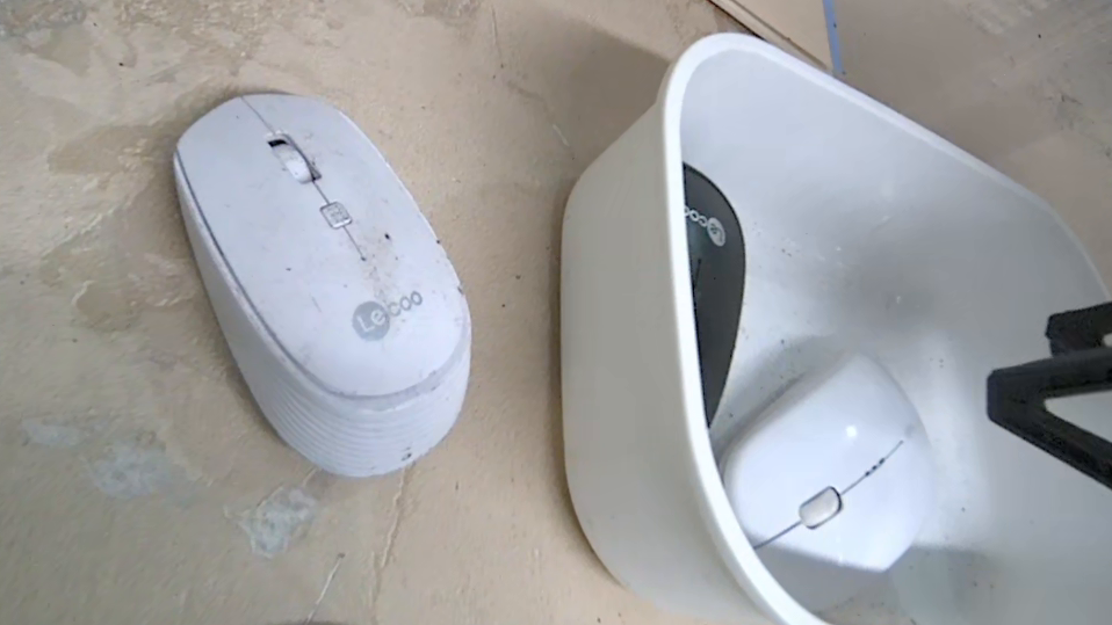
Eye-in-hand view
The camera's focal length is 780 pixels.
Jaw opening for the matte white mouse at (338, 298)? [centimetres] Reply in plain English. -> 5.7 centimeters, roughly.
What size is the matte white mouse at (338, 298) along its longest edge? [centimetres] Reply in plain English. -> I'd put the matte white mouse at (338, 298) at 9.8 centimeters.
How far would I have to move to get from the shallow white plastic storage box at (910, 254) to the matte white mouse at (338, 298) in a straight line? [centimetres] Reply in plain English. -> It's about 26.3 centimeters.
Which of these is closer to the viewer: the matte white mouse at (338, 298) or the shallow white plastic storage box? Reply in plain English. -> The matte white mouse is closer.
